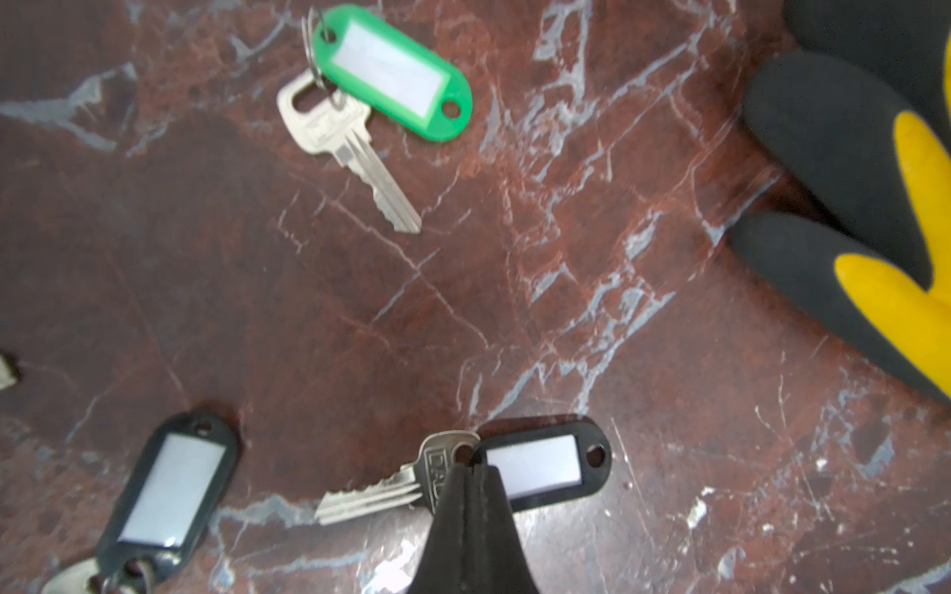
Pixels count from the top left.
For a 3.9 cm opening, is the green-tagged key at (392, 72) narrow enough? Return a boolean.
true

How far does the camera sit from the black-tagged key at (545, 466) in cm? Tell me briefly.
Looks like 10.8 cm.

